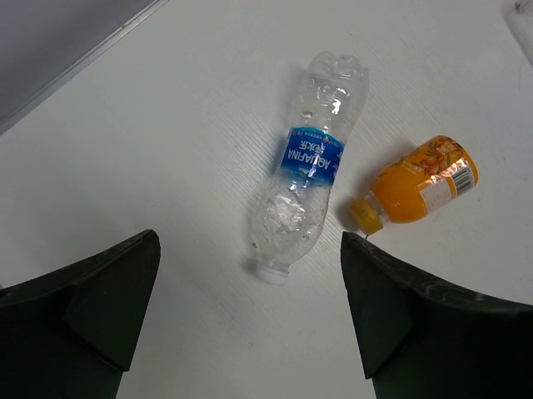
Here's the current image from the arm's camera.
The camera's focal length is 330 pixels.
1. Please provide the x, y, z coordinates, in inches, of the blue label in a frame centered at the closed fingertips of the gripper and aligned with the camera (x right, y down, z forward).
2.1, -2.4, 5.7
2. Please provide the x, y, z coordinates, in inches, of the bottle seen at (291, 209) in a frame centered at the closed fingertips of the gripper and aligned with the camera (x right, y down, z forward).
1.4, -0.4, 6.1
